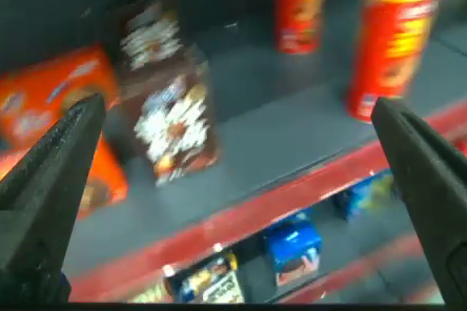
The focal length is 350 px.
### Which way should the camera pan to push the orange box at x=25, y=100 out of the frame as quickly as possible: left or right?
right

### Measuring sideways from the orange box at x=25, y=100, which edge of the frame, right or left, could a ruler reach only in the longest distance?
right

